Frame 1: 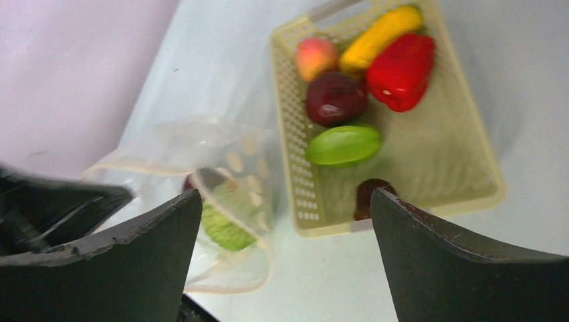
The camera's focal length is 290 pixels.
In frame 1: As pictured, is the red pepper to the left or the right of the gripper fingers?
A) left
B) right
B

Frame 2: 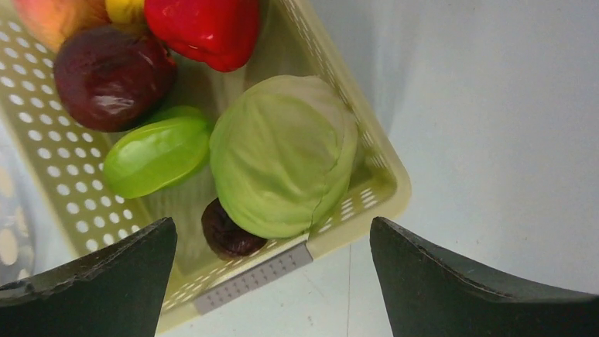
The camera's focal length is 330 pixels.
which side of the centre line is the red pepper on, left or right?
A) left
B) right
A

